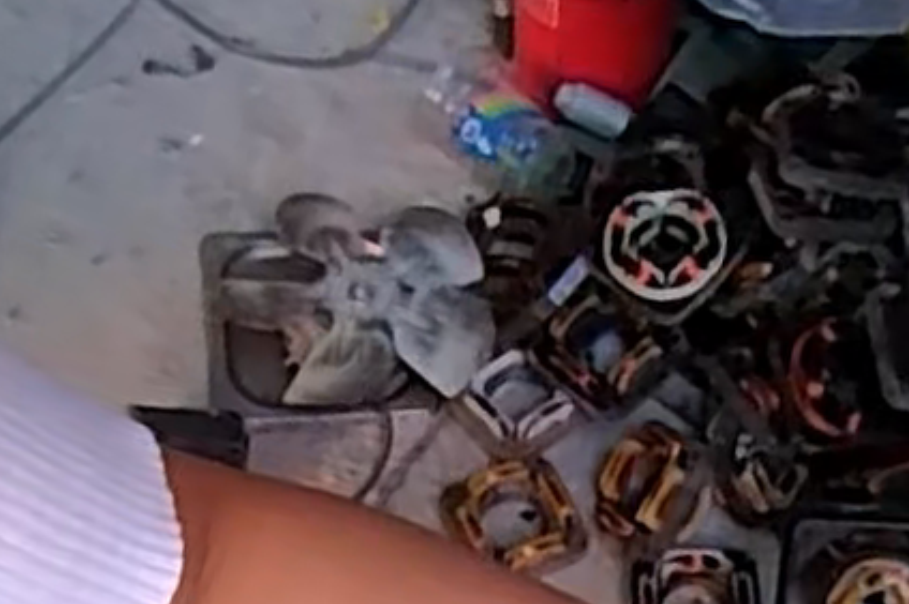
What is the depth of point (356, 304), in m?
0.996
